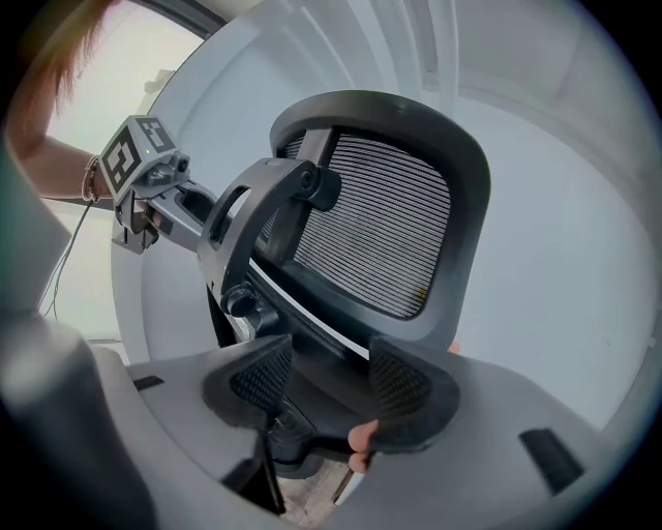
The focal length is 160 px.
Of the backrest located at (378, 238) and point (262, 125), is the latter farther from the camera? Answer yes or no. yes
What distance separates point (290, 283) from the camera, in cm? The camera is 11.1 centimetres from point (290, 283).
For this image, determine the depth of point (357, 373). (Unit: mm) Point (357, 373) sits about 84 millimetres away.
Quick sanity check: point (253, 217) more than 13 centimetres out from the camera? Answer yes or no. no
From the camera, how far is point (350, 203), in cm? That's 10.9 centimetres.
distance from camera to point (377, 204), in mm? Roughly 103 millimetres from the viewpoint.
